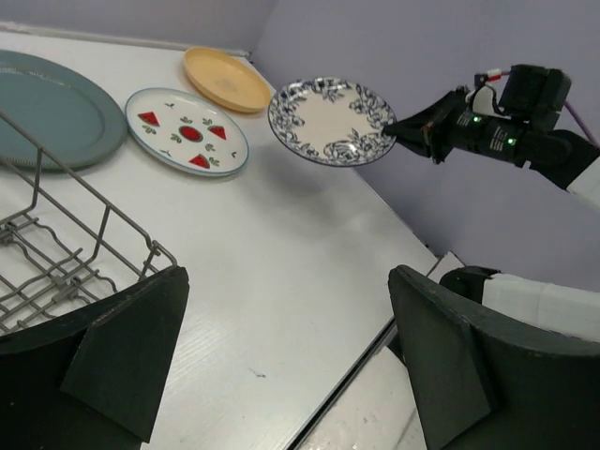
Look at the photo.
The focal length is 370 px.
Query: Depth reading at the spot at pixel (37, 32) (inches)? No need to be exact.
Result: 23
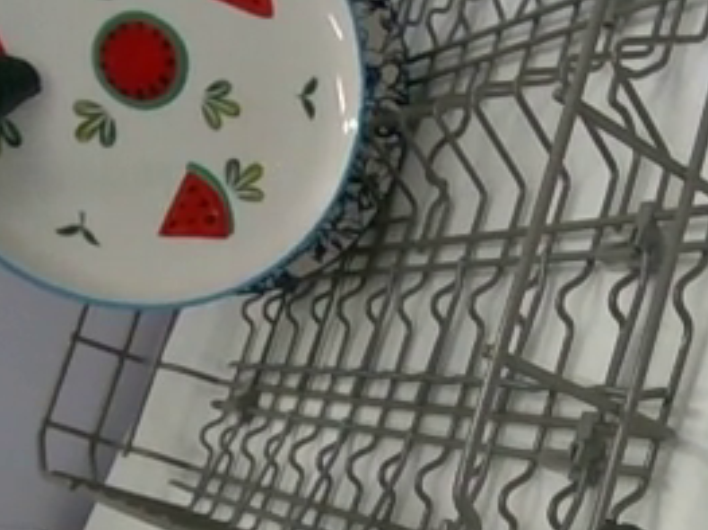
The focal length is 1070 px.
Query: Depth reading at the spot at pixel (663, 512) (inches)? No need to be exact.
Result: 14
